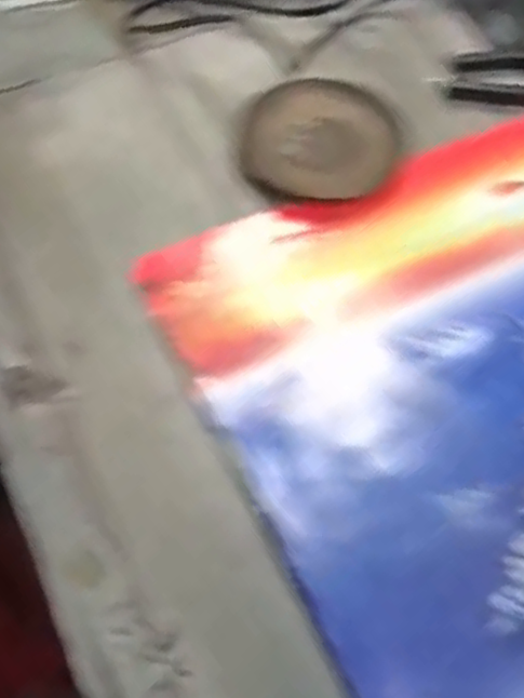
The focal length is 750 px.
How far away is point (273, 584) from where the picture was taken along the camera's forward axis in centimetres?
36.4

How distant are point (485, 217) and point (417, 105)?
0.119m

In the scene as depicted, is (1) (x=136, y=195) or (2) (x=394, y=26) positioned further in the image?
(2) (x=394, y=26)

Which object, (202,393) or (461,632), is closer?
(461,632)

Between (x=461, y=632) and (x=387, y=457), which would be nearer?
(x=461, y=632)

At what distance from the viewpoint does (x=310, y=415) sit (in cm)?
41.1

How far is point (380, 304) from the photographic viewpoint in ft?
1.479

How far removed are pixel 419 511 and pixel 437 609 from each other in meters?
0.047

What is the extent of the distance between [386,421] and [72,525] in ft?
0.562

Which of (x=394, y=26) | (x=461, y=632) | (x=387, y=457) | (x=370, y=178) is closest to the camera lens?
(x=461, y=632)

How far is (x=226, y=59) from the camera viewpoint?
0.561m

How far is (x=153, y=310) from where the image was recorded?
43.7 cm

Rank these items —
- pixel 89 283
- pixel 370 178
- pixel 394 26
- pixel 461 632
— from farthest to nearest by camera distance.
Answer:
pixel 394 26
pixel 370 178
pixel 89 283
pixel 461 632

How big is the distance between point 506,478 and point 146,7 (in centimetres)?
45.2

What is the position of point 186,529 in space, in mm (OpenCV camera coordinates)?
(-37, 87, 371)

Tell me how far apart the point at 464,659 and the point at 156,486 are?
162mm

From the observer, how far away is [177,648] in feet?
1.141

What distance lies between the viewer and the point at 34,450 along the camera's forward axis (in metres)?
0.389

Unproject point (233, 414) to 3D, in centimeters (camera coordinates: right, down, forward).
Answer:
(-1.5, 3.5, 40.7)

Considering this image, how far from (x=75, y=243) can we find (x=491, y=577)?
11.76 inches

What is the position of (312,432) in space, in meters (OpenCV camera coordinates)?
(0.027, 0.044, 0.406)

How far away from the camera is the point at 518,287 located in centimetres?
46.1

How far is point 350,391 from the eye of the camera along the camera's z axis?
0.421 metres
